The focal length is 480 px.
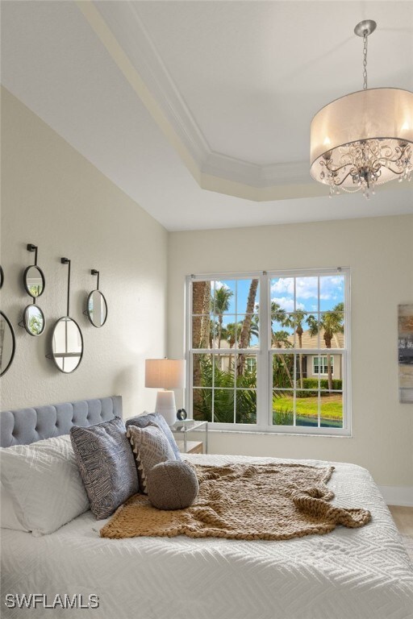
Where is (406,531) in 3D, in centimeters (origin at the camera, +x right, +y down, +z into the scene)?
(157, 174, 379)

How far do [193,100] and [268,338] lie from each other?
266cm

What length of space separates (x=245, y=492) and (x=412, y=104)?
2155 mm

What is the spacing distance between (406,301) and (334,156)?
2397mm

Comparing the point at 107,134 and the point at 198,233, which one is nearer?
the point at 107,134

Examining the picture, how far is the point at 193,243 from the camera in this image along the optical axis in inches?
208

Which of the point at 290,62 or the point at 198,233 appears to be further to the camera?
the point at 198,233

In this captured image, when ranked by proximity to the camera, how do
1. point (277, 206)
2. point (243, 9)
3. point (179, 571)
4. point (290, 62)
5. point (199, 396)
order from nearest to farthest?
point (179, 571), point (243, 9), point (290, 62), point (277, 206), point (199, 396)

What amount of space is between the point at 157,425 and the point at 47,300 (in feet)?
3.39

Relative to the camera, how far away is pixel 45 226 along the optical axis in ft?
9.65

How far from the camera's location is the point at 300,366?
196 inches

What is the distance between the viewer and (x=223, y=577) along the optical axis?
5.70 ft

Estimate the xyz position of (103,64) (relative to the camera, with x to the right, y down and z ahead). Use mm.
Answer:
(-508, -1212, 2381)

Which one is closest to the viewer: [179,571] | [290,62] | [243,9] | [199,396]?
[179,571]

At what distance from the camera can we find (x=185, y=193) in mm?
4113

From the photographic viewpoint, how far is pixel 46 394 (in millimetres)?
2887

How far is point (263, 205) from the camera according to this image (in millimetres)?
4367

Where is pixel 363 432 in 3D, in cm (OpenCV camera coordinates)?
(151, 119, 466)

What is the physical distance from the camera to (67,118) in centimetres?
289

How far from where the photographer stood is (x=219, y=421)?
514 cm

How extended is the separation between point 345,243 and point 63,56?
10.9 feet

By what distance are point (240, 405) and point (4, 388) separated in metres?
3.02

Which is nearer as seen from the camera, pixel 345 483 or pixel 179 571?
pixel 179 571
